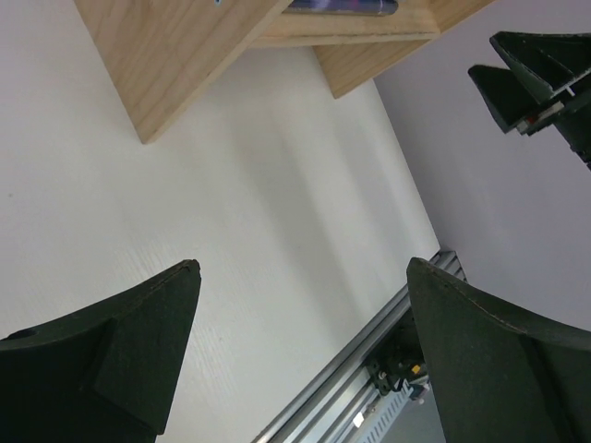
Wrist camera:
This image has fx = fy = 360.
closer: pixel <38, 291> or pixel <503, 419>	Pixel <503, 419>.
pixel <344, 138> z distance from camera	668 mm.
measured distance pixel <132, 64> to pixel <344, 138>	394 mm.
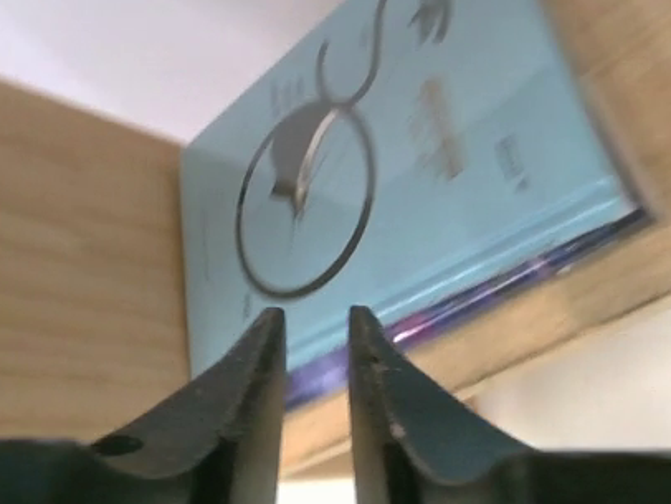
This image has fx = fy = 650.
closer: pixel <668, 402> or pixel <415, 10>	Pixel <415, 10>.
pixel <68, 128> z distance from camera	337 mm.
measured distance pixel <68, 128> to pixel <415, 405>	303 mm.
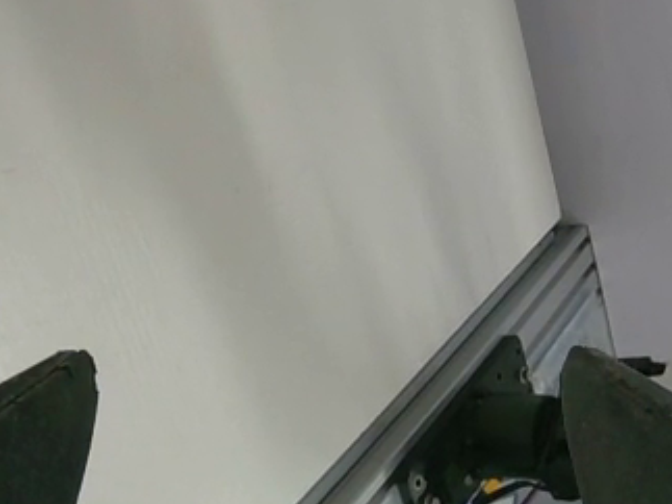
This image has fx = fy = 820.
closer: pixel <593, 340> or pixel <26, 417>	Pixel <26, 417>.
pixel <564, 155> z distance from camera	826 mm.
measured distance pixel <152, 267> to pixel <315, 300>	126 mm.
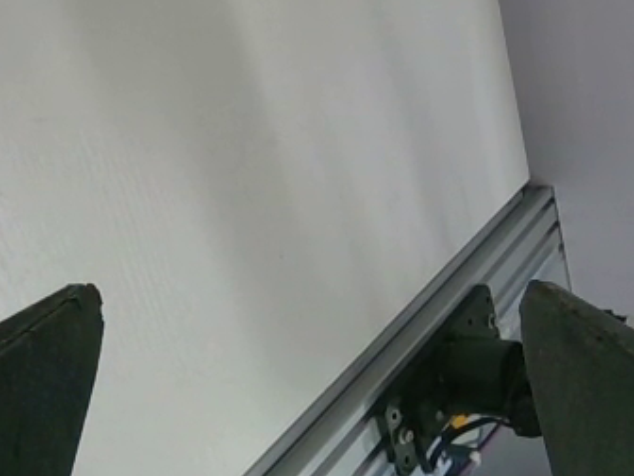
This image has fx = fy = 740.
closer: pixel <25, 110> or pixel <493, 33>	Pixel <25, 110>.
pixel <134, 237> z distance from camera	377 mm.
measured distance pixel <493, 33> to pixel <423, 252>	255 mm.
